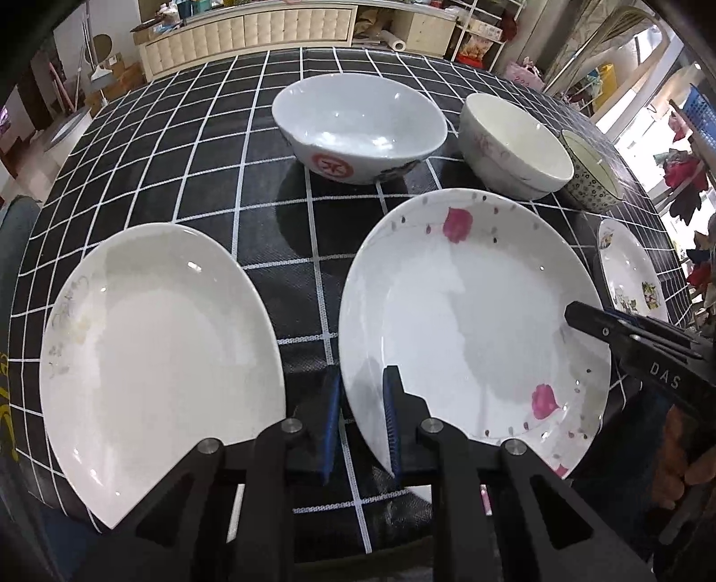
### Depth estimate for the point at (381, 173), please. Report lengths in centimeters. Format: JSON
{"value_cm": 14.0}

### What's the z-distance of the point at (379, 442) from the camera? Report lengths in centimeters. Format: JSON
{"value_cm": 10.2}

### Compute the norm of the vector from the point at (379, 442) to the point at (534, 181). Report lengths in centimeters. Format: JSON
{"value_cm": 19.3}

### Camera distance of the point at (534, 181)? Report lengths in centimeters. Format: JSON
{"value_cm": 15.5}

